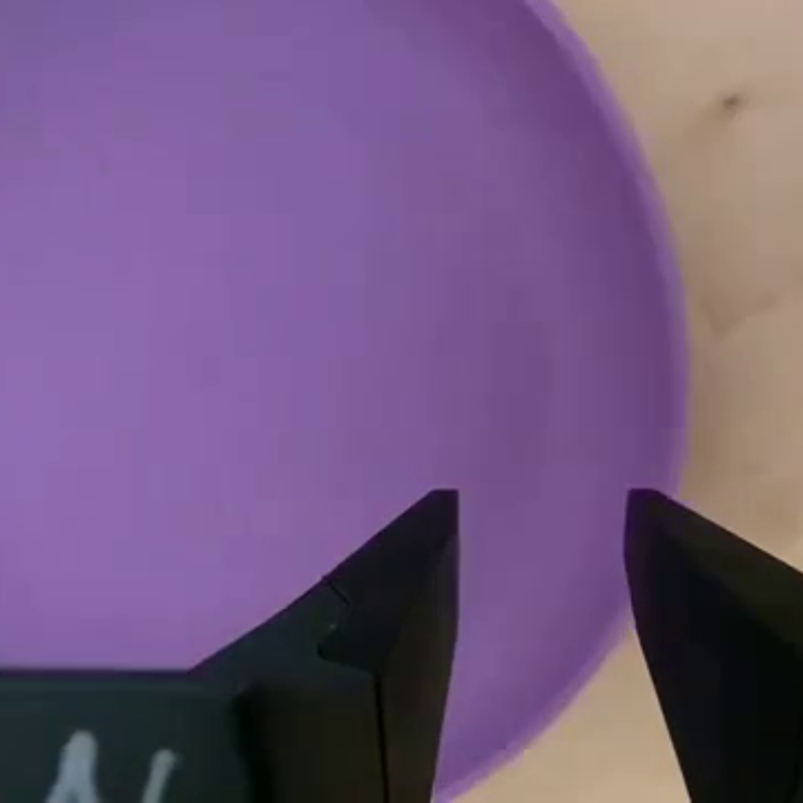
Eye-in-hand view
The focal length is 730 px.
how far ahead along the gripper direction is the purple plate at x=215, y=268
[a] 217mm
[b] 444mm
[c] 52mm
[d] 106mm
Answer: c
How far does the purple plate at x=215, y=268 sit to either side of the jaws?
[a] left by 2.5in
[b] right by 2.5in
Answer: a
